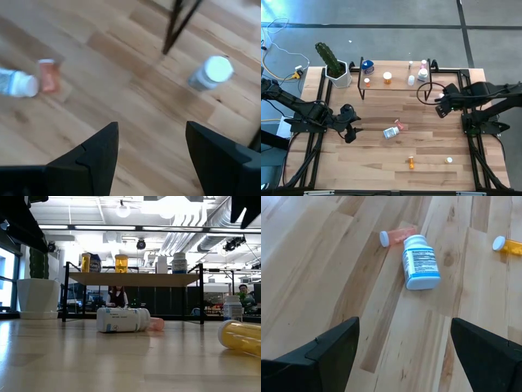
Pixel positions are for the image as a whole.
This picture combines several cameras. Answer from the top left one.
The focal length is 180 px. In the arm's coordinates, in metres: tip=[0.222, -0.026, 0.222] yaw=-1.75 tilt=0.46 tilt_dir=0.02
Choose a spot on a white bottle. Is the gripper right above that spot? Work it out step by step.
White bottle: pixel (211, 73)
Going straight down, the gripper lands at: (156, 118)
Offset right in the picture ≈ 0.083 m
Offset up in the picture ≈ 0.068 m
Picture right, in the arm's axes = (cos(yaw), sin(yaw)) = (cos(-1.75), sin(-1.75)) = (-0.178, -0.984)
Picture up, in the arm's axes = (-sin(yaw), cos(yaw)) = (0.984, -0.178)
Move = offset right × picture right + offset up × picture up = 0.083 × (-0.178, -0.984) + 0.068 × (0.984, -0.178) = (0.052, -0.094) m
Target = tip + move = (0.222, -0.026) + (0.052, -0.094) = (0.274, -0.120) m
Length of the move = √(0.052² + (-0.094)²) = 0.107 m
Lined up (within 0.02 m)? 0.107 ≥ 0.02, so no
